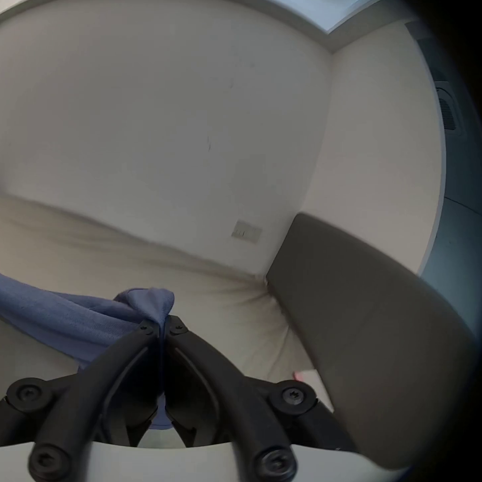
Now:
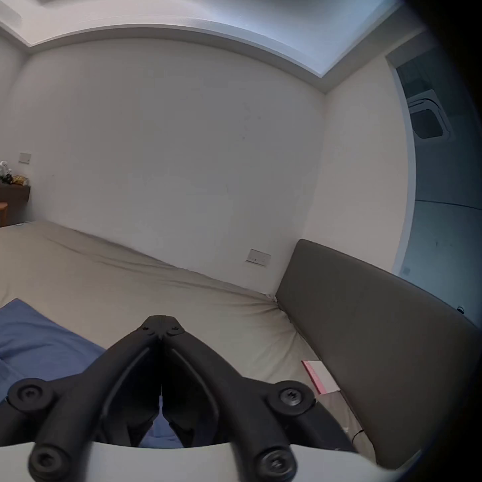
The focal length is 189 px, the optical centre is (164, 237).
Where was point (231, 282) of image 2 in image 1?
[213, 260]
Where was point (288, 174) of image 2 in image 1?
[287, 131]
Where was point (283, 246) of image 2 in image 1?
[278, 219]
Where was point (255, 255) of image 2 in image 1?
[242, 228]
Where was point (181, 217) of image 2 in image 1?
[150, 180]
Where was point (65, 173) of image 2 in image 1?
[22, 139]
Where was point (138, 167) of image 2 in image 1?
[98, 122]
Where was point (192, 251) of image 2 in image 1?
[165, 222]
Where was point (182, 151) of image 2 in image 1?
[152, 99]
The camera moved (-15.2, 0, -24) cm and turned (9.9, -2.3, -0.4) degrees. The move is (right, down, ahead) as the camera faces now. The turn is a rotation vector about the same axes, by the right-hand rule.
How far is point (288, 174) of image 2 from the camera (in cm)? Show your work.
In image 1: (287, 131)
Lens distortion: too large to triangulate
Estimated depth ≈ 114.2 cm
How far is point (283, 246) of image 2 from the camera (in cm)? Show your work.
In image 1: (278, 219)
Lens distortion: too large to triangulate
Estimated depth ≈ 123.4 cm
